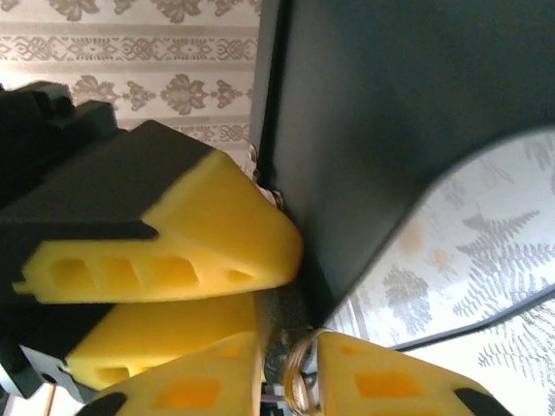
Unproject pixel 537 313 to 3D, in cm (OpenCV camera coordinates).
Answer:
(12.3, 5.0, 17.6)

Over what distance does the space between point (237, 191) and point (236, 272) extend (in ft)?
0.07

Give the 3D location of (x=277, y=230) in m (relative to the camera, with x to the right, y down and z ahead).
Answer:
(0.000, 0.006, 0.098)

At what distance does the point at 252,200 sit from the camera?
0.10 metres

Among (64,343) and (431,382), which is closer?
(431,382)

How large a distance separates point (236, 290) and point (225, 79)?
559mm

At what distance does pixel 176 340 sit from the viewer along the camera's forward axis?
11.0 cm

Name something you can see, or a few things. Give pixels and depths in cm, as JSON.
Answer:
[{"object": "brass-coloured key", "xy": [299, 387], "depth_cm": 9.3}]

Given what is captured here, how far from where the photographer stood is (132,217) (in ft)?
0.26

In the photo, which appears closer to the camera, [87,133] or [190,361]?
[190,361]

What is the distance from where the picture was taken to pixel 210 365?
74mm

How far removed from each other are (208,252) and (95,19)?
555 millimetres

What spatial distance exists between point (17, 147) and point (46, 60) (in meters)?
0.53

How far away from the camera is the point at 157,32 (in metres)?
0.54

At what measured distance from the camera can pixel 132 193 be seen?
0.280 ft

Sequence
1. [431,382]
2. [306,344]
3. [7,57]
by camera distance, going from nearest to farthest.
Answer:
[431,382]
[306,344]
[7,57]

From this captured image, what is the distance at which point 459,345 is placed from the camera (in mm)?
234

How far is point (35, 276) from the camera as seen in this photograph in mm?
87
